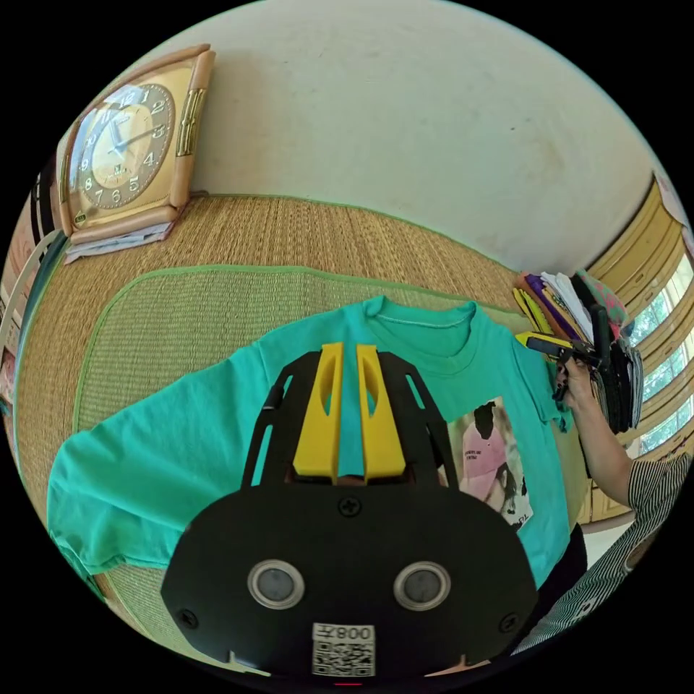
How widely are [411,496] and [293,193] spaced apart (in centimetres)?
57.7

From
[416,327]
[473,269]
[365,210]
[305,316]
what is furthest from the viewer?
[473,269]

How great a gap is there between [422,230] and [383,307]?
0.403 meters

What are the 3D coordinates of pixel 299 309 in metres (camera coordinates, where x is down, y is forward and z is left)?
(-0.060, 0.273, 0.072)

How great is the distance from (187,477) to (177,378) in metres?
0.114

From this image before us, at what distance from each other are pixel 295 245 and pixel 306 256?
0.035m

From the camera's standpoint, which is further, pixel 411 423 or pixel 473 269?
pixel 473 269

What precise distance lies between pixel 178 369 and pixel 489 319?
605mm

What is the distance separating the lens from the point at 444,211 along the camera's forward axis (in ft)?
1.662

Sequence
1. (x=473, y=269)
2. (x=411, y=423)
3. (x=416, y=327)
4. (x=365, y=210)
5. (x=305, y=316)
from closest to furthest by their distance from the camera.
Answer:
(x=411, y=423) < (x=305, y=316) < (x=416, y=327) < (x=365, y=210) < (x=473, y=269)

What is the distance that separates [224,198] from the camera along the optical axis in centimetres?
34.0

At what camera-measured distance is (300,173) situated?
35.2 cm

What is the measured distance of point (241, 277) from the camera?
10.56 inches

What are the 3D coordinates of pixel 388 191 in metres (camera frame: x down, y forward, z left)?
(-0.430, 0.436, -0.099)

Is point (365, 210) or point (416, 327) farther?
point (365, 210)

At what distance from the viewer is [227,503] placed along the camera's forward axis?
0.144 ft

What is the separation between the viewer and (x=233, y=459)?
171 mm

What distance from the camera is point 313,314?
0.910 ft

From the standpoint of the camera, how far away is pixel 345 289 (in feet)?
1.052

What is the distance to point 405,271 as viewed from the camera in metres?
0.405

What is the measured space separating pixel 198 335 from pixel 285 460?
0.236m

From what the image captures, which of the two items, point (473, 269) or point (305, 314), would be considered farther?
point (473, 269)

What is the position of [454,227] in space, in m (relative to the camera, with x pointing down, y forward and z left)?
(-0.430, 0.565, -0.353)
